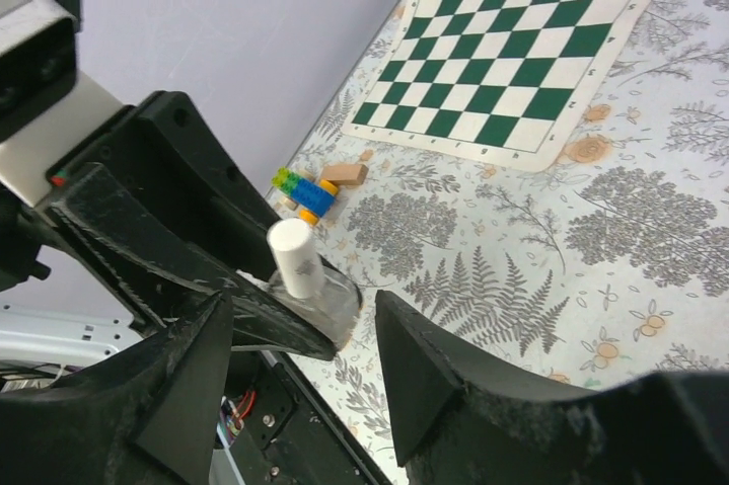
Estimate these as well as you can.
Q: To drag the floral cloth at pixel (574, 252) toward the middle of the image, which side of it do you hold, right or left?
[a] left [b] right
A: [a]
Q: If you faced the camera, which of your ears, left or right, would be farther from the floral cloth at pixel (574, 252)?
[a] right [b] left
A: [a]
